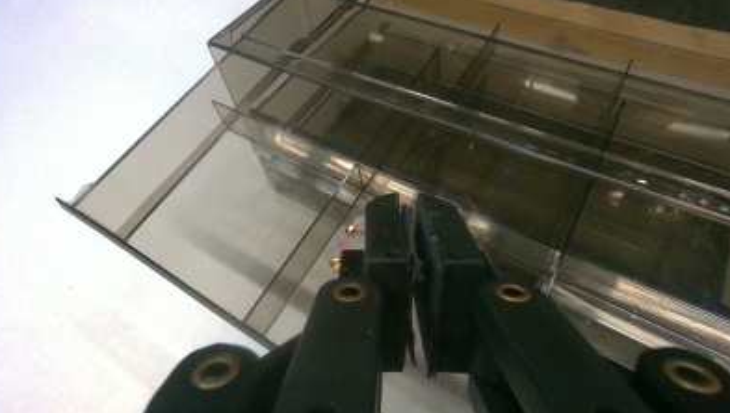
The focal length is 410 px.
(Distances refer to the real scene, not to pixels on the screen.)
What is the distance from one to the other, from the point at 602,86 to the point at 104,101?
34.5 centimetres

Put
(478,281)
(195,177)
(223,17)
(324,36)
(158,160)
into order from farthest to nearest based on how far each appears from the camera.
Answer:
(223,17) > (195,177) > (324,36) > (158,160) > (478,281)

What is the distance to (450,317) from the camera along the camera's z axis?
0.078m

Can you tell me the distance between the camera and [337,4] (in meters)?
0.212

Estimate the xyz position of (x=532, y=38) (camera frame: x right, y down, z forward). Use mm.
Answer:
(93, -93, 223)

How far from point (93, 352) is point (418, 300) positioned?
7.69 inches

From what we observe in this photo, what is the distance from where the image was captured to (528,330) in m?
0.061

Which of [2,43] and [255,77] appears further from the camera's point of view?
[2,43]

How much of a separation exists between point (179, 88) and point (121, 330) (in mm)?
189

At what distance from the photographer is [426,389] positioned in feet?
0.594

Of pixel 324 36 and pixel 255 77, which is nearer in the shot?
pixel 255 77

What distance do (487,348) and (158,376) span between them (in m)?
0.181

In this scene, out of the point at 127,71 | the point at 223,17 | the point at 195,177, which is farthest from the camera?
the point at 223,17

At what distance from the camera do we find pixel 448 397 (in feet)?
0.586

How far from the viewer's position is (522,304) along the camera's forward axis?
67mm

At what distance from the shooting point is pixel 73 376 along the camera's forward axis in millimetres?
197

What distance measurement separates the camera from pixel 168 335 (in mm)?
205

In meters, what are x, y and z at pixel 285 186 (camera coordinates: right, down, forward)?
(-0.049, -0.012, 0.250)

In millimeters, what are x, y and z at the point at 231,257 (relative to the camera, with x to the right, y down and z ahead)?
(-75, 29, 227)

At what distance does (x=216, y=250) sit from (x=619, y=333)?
0.207 m

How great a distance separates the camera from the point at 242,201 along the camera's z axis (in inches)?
9.77

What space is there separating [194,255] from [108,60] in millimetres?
226
